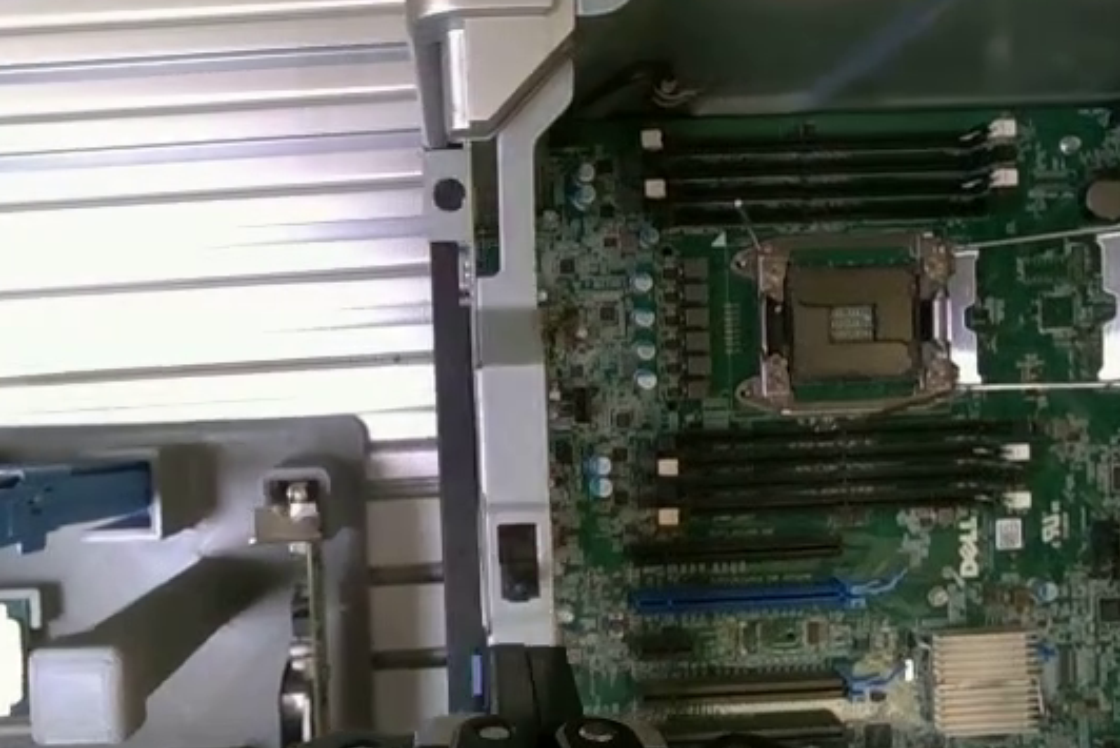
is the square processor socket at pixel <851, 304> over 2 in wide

yes

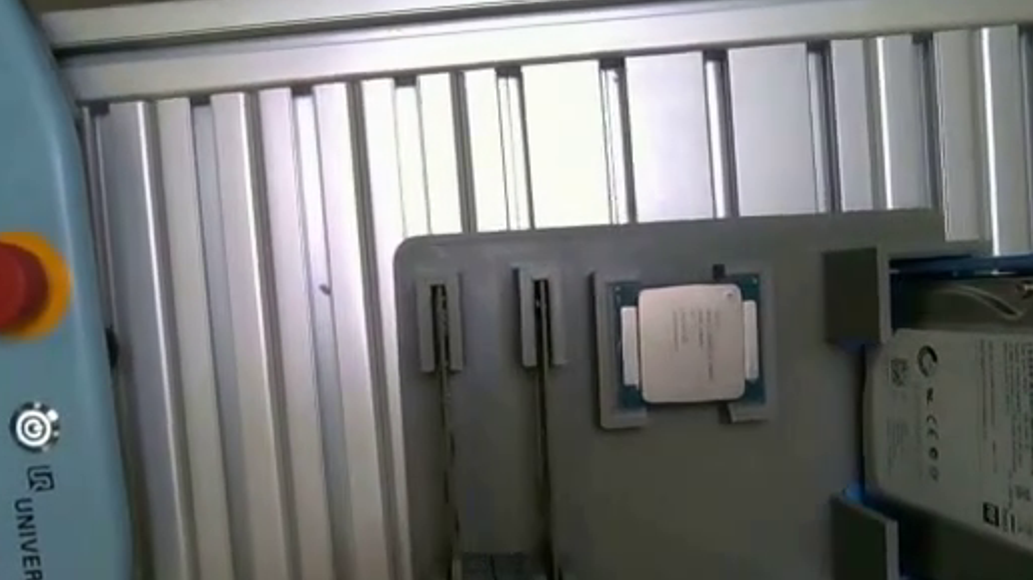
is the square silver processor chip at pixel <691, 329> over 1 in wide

yes

